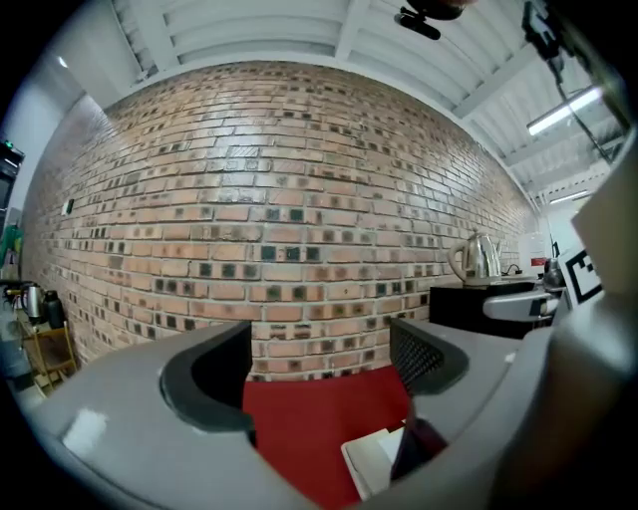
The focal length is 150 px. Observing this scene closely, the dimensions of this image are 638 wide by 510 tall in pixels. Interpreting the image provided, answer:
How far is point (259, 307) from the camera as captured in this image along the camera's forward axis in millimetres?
442

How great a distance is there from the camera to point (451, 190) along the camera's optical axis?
28.48 inches

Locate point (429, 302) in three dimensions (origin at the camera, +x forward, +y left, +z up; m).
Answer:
(0.579, -0.485, -0.220)

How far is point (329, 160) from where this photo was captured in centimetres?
55.4

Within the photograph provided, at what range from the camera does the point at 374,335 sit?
0.506 m

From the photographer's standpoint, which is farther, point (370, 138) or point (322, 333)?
point (370, 138)

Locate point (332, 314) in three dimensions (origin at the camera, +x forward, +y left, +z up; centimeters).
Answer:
(48.5, -3.6, -20.4)

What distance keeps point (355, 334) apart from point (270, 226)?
1.563 ft

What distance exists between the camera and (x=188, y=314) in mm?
388

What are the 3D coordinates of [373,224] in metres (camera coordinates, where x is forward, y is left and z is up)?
(0.558, -0.199, 0.113)

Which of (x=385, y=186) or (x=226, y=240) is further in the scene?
(x=385, y=186)

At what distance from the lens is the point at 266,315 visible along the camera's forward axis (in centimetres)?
44.3

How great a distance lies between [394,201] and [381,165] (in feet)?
0.609

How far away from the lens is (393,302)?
53.8cm

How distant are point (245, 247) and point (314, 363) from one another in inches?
17.91

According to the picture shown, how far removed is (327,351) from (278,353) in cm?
16.5

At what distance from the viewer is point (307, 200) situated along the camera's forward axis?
1.685ft

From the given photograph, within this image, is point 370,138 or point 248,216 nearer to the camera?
point 248,216

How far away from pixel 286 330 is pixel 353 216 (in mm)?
461

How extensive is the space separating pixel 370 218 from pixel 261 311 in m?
0.510

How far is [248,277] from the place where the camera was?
0.446 metres
